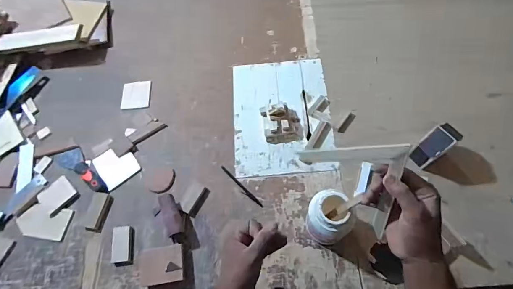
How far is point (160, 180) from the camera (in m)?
0.805
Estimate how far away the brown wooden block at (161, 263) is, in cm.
69.5
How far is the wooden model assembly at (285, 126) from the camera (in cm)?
84.8
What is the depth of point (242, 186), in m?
0.794
